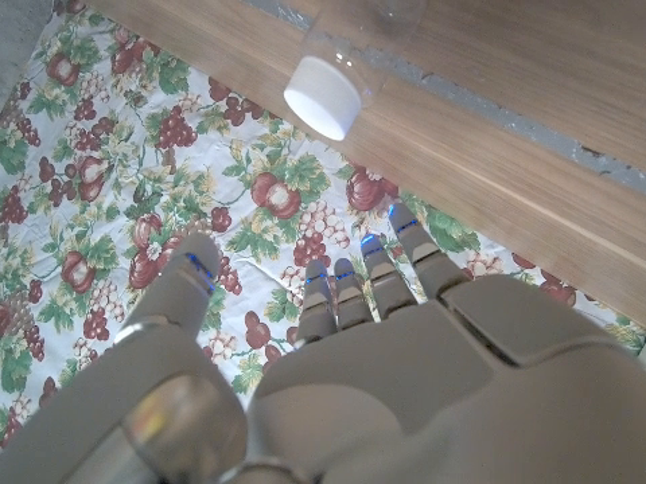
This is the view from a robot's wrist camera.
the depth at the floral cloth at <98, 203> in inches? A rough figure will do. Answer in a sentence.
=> In this image, the depth of the floral cloth at <98, 203> is roughly 25 in.
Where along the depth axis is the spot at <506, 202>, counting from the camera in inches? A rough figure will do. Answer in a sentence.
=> Relative to the camera, the spot at <506, 202> sits at a depth of 12 in.
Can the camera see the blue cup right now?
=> Nope.
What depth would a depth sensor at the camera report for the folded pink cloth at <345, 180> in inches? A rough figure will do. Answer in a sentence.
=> The camera can't see the folded pink cloth from here.
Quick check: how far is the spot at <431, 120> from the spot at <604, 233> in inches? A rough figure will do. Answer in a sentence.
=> Measured point to point, the spot at <431, 120> and the spot at <604, 233> are 7 in apart.
